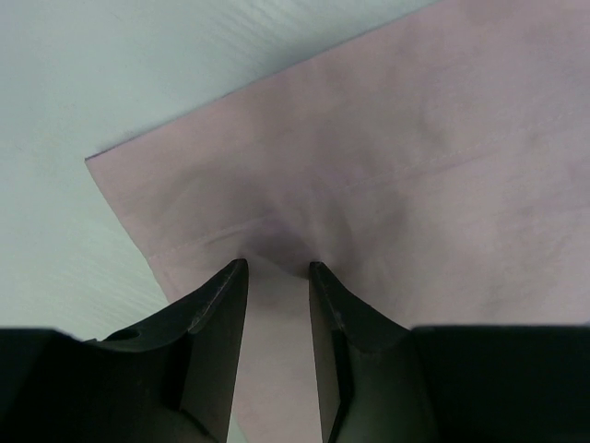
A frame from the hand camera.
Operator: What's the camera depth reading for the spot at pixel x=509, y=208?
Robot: 5 in
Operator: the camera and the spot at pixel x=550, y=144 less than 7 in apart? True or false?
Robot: true
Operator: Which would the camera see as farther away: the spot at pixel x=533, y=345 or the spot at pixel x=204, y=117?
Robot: the spot at pixel x=204, y=117
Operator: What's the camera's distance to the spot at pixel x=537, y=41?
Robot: 4 in
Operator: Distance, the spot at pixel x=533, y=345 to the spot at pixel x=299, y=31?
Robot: 4 in
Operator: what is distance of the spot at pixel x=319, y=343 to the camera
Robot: 4 in
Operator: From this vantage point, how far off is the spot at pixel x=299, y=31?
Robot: 4 in
